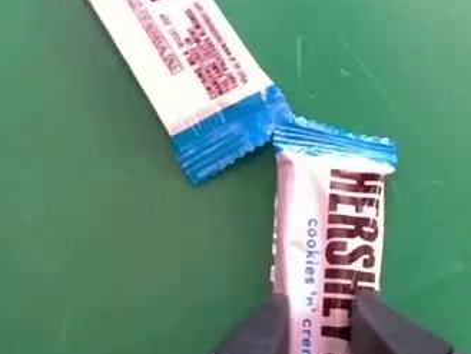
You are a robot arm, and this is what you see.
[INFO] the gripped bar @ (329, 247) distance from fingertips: 1.5 centimetres.
